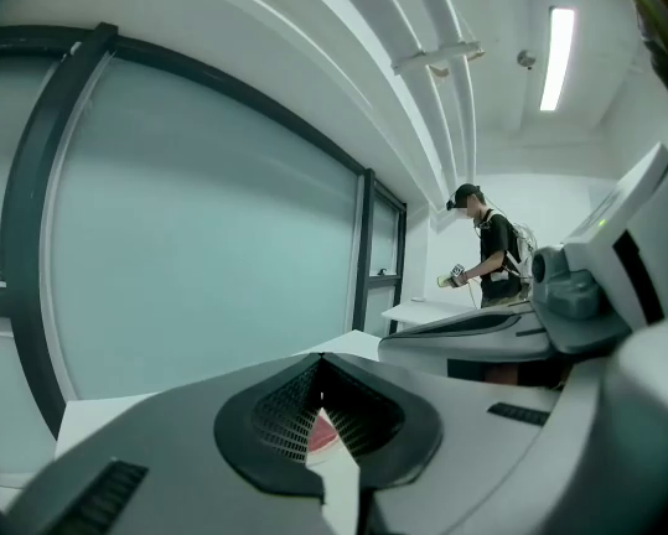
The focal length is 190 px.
### Depth check: which is nearer the camera, the spot at column 290, row 126 or the spot at column 307, row 336?
Between the spot at column 290, row 126 and the spot at column 307, row 336, the one closer to the camera is the spot at column 290, row 126.

### When you look at this photo, can you tell me which of the two, the spot at column 362, row 279 or the spot at column 296, row 282, is positioned farther away from the camera that took it?
Of the spot at column 362, row 279 and the spot at column 296, row 282, the one farther from the camera is the spot at column 362, row 279.

### From where this photo was taken, how far away is the spot at column 321, row 323 (meters)?
The distance between the lens and the spot at column 321, row 323 is 1.149 m.

### How far off is the spot at column 363, row 187 from whoever took this picture (meters)?
Seen from the camera, the spot at column 363, row 187 lies at a depth of 1.327 m.

### Please estimate how far the spot at column 290, row 126 lies from the spot at column 296, row 282. Use meters.
A string stretched from the spot at column 290, row 126 to the spot at column 296, row 282 would measure 0.804 m.

